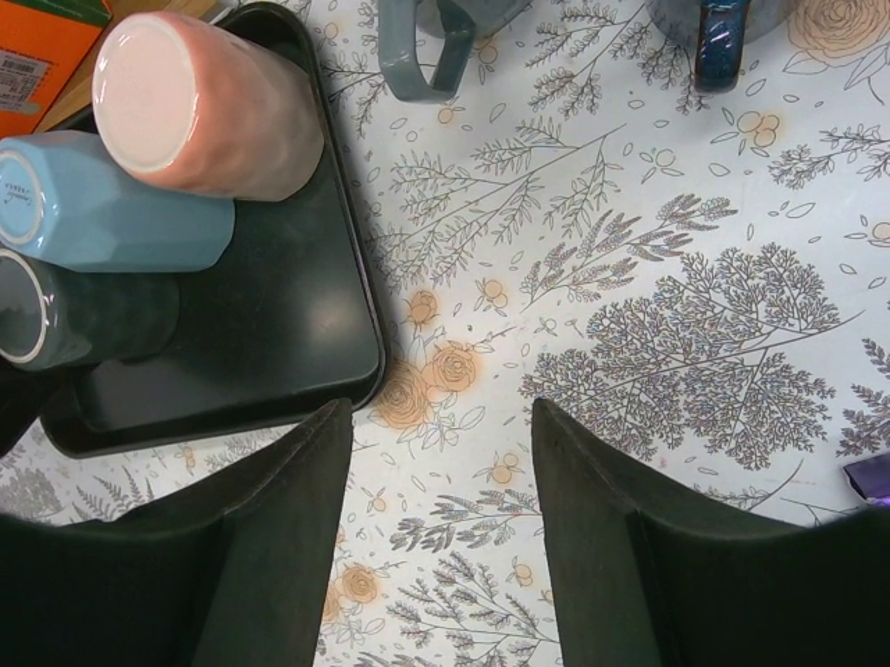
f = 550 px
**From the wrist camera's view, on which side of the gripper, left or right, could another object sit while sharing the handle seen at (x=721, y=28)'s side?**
right

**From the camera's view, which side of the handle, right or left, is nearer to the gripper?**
left

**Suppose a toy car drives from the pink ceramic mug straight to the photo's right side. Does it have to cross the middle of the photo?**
yes

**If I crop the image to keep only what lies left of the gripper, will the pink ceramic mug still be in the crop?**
yes

